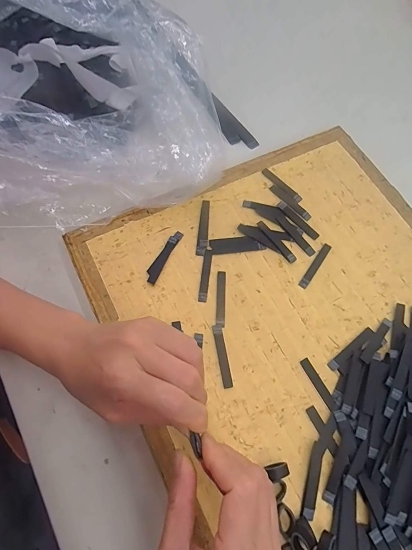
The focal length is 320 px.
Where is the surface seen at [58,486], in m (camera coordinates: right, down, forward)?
(-0.131, 0.188, 0.284)

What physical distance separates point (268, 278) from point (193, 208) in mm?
120

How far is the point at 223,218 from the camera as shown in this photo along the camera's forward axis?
1.225 feet

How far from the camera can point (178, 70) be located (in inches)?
14.46

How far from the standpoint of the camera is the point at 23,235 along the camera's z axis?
35.6cm

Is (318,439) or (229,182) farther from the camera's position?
(229,182)

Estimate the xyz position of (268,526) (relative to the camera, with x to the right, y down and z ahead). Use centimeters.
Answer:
(3.7, 14.9, 18.9)

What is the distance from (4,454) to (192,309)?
271mm

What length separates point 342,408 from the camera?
0.969 feet

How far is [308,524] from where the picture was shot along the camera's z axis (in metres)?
0.262

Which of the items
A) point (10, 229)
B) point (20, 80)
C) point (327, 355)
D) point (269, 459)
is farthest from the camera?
point (20, 80)

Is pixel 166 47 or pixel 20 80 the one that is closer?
pixel 166 47

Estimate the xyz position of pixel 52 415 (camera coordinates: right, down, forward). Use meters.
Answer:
(-0.144, 0.131, 0.298)

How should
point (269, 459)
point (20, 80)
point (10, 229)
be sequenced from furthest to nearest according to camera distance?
point (20, 80) → point (10, 229) → point (269, 459)

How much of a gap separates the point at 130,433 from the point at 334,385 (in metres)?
0.200

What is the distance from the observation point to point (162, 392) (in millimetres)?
203

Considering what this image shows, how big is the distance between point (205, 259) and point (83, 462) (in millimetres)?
226

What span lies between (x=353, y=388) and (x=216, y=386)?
0.130 m

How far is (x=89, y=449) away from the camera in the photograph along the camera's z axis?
0.294 m

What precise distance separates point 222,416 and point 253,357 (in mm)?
63

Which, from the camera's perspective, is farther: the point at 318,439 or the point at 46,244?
the point at 46,244

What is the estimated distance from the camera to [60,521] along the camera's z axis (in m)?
0.273

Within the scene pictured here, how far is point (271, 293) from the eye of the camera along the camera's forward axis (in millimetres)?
343
